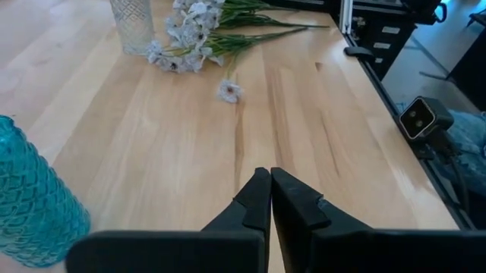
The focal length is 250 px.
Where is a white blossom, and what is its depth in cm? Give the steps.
Position in the image: (230, 91)
Opposite edges: (219, 86), (239, 96)
Span in the image = √((239 - 219)² + (96 - 86)²) = 22 px
True span ≈ 3.4 cm
Distance from the camera = focal length × true span / span in the image = 250 × 3.4 / 22 = 38.6 cm
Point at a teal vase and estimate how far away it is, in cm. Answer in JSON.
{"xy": [44, 216], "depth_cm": 16.4}
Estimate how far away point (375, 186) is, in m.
0.28
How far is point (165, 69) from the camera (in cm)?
38.2
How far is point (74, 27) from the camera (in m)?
0.44
